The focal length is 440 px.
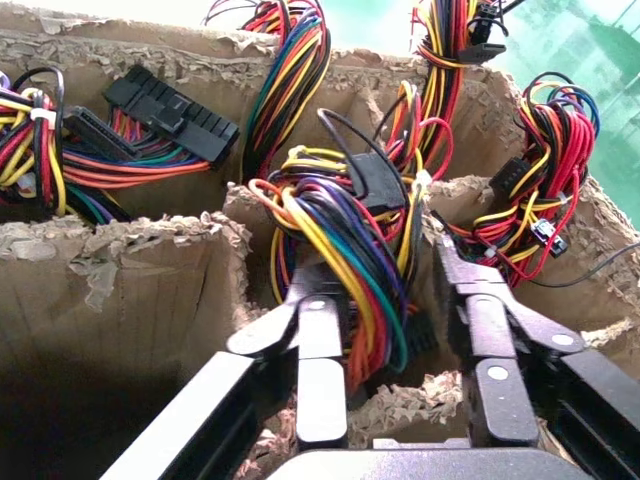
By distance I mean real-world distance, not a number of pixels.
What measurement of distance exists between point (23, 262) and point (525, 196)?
213mm

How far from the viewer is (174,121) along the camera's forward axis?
178mm

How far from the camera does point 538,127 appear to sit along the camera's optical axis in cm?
20.5

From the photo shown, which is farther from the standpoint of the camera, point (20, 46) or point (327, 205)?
point (20, 46)

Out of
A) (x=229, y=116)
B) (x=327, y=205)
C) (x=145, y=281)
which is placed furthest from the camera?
(x=229, y=116)

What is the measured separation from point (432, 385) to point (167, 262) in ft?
0.352

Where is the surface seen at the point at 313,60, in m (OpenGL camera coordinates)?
(-0.003, 0.083, -0.204)

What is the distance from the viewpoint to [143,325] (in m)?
0.189

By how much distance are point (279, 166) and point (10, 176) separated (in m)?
0.121

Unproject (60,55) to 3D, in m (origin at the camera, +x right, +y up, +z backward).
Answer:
(-0.096, 0.069, -0.172)

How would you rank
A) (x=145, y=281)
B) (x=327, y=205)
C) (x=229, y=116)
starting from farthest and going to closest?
(x=229, y=116) > (x=145, y=281) > (x=327, y=205)

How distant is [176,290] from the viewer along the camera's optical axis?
17.5cm

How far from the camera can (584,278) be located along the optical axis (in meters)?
0.217

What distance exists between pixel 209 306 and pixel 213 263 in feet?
0.072

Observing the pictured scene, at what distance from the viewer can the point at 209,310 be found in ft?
0.584

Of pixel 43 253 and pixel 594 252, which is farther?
pixel 594 252

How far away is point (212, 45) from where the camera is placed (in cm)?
19.4

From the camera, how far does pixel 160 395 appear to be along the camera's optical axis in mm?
256

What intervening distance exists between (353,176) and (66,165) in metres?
0.098

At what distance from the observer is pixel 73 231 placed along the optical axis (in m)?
0.144

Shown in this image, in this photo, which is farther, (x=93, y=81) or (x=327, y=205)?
(x=93, y=81)

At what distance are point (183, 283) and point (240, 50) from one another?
0.343 ft

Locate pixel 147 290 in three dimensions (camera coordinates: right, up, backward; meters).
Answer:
(-0.064, -0.019, -0.169)
